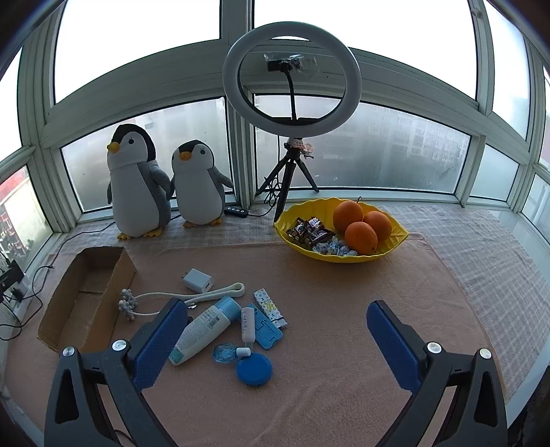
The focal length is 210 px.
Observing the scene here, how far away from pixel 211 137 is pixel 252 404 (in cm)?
58.8

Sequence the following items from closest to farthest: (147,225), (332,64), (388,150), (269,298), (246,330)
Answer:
1. (246,330)
2. (269,298)
3. (332,64)
4. (147,225)
5. (388,150)

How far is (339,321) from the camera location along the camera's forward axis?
31.4 cm

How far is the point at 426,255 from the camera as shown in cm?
43.2

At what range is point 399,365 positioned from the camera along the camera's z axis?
0.209 ft

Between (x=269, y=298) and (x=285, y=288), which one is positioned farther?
(x=285, y=288)

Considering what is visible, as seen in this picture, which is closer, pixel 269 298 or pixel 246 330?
pixel 246 330

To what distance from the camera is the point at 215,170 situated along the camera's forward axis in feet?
1.62

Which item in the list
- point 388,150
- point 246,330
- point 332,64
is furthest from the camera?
point 388,150

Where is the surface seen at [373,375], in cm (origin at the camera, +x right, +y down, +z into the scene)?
(14.6, 21.9, 22.9)

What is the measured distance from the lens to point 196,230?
1.718ft

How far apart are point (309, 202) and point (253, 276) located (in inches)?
9.22

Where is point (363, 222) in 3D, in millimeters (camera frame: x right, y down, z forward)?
(186, -4, 424)

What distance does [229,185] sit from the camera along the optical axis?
509 mm

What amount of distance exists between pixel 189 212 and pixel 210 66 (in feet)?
1.19

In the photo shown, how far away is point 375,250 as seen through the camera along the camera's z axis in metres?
0.40

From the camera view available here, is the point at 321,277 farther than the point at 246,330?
Yes

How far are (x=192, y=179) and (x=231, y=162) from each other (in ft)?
0.41

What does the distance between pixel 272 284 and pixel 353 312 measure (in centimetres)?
15.4

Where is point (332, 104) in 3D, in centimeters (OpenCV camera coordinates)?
(15.3, -32.6, 50.2)

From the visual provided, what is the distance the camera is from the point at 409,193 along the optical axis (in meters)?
0.67

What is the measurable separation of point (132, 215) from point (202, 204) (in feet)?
0.64

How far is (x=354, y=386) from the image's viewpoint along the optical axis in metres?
0.22
